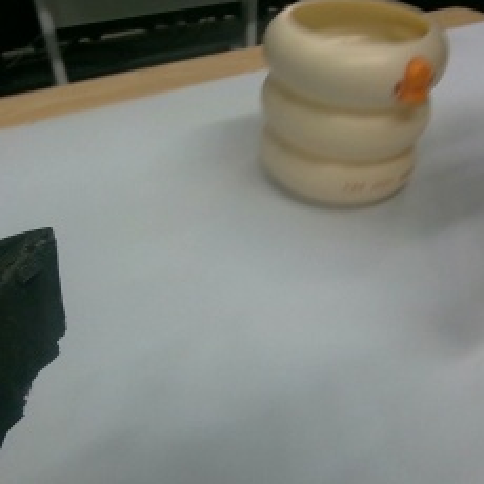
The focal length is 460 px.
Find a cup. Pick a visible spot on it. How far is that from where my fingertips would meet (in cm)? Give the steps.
Where the fingertips would meet: at (283, 262), depth: about 11.4 cm
Cup: at (350, 106), depth: about 23.9 cm
Forward = object depth - fingertip depth = 23.9 - 11.4 = 12.5 cm
Right of the fingertips: about 4.6 cm
Down from the fingertips: about -7.3 cm
Straight-line distance = sqrt(forward^2 + right^2 + down^2) = sqrt(12.5^2 + 4.6^2 + (-7.3)^2) = 15.2 cm
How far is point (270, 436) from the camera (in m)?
0.184
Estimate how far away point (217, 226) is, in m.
0.274
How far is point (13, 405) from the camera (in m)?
0.071
